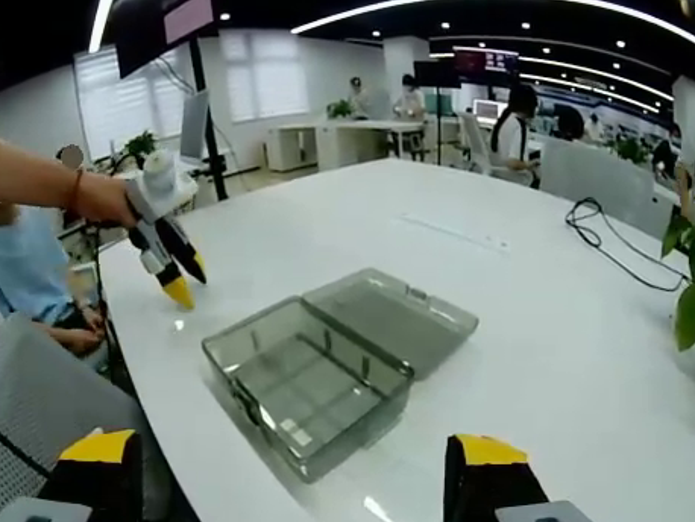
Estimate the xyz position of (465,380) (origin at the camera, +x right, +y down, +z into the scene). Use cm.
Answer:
(11.8, 11.1, 28.3)

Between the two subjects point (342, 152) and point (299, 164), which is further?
point (299, 164)

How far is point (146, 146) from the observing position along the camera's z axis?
267.4cm

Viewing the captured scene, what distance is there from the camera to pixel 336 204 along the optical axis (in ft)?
2.544

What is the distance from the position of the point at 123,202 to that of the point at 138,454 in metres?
0.313

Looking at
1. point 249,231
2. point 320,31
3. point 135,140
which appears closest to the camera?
point 249,231

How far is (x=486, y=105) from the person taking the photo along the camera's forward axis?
2.392m

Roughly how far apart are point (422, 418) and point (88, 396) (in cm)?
29.1

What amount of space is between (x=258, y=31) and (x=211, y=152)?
5.183 metres

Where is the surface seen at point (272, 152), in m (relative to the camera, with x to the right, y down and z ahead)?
(-1.145, -1.762, 4.858)

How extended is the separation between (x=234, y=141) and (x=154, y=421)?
5302 mm

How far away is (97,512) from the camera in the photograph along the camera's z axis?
0.059 metres

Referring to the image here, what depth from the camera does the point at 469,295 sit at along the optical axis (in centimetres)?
41.2

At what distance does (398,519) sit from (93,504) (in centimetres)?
18.9

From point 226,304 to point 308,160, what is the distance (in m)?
4.950

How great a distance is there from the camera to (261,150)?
16.867 feet

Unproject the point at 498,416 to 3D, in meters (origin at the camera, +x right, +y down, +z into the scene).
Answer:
(0.141, 0.131, 0.240)

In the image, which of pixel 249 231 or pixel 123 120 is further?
pixel 123 120

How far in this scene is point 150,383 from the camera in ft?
0.894

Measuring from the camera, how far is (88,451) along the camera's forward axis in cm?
9.0

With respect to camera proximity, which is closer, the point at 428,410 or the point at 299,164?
the point at 428,410

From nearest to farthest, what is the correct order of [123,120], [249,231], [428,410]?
[428,410] < [249,231] < [123,120]

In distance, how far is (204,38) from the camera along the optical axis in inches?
156.25
